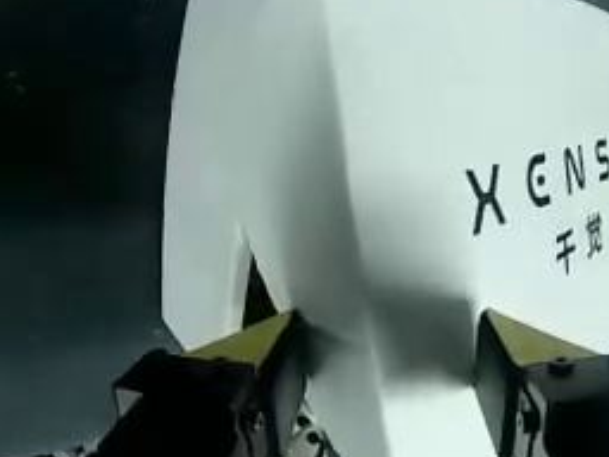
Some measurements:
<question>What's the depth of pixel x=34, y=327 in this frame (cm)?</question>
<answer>Approximately 14.9 cm.</answer>
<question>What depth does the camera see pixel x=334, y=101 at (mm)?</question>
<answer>About 98 mm.</answer>
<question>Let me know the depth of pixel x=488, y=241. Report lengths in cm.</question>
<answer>Maybe 13.3 cm.</answer>
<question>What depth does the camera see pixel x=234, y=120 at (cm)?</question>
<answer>The camera is 11.5 cm from pixel x=234, y=120.</answer>
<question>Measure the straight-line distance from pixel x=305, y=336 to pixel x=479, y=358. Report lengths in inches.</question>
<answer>About 1.8 in, straight-line.</answer>
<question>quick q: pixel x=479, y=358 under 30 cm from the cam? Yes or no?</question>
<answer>Yes</answer>
